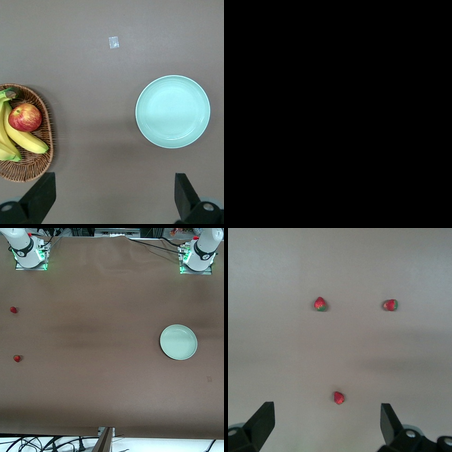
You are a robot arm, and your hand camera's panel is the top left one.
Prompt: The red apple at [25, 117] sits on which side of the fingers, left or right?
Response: left

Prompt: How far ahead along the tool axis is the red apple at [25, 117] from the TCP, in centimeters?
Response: 35 centimeters

